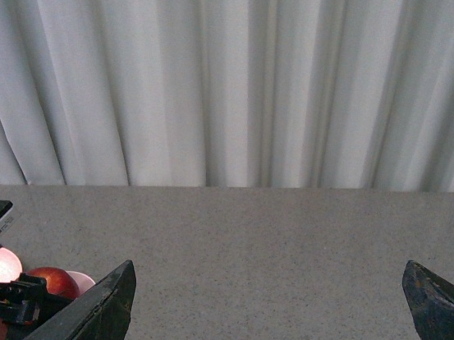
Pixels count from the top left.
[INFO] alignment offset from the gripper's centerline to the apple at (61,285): Left: 0.204 meters and down: 0.200 meters.
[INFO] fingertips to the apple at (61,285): 0.342 meters.
